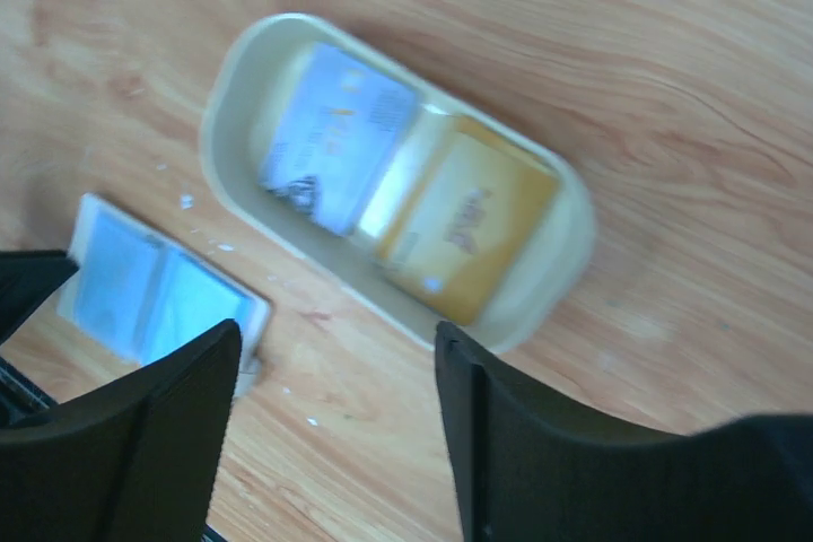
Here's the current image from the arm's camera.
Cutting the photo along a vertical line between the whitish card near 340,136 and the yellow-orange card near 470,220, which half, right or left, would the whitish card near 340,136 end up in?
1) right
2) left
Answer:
2
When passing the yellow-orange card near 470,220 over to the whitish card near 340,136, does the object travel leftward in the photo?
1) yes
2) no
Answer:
1
